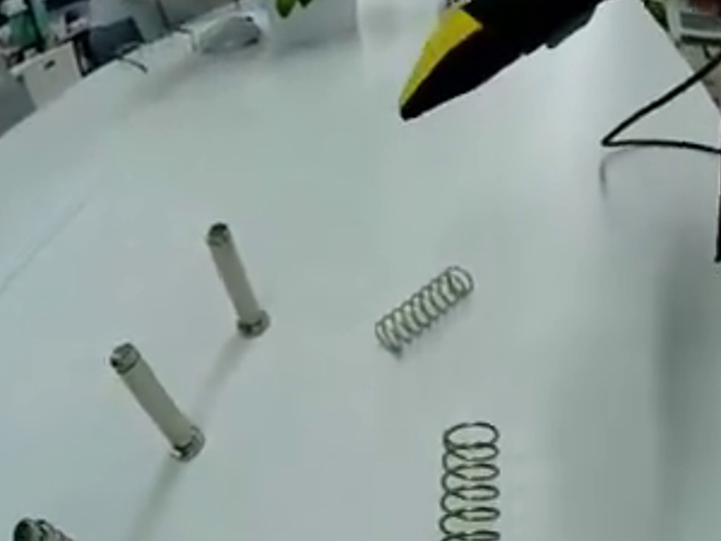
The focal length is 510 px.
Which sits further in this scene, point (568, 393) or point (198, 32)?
point (198, 32)

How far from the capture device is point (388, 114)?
442mm

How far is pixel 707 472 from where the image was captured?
0.483ft

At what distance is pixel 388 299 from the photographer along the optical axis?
0.254m

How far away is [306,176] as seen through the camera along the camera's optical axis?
0.372 m

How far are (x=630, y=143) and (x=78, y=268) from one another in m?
0.432

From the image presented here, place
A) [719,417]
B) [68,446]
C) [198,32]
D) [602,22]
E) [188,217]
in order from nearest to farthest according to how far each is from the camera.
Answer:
[719,417], [68,446], [188,217], [602,22], [198,32]

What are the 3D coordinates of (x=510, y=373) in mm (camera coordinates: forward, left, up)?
(204, -63, -43)

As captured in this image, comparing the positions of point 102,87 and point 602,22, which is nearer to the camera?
point 602,22

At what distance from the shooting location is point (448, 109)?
1.425ft

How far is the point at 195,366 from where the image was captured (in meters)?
0.243

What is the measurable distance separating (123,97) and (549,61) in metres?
0.638

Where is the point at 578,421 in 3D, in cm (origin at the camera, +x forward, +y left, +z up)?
(17.9, -8.4, -5.9)

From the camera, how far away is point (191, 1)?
128.9 centimetres

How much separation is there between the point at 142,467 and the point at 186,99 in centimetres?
53.3

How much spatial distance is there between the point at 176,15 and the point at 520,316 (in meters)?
1.452

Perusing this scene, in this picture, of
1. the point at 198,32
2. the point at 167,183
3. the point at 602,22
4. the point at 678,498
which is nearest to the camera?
the point at 678,498

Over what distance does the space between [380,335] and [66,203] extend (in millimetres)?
395

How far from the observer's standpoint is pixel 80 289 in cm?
32.1

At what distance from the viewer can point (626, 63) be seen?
0.514m

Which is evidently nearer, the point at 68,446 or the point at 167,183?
the point at 68,446

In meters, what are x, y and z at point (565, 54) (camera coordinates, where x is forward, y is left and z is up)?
(0.550, -0.236, 0.274)

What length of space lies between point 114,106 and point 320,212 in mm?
572
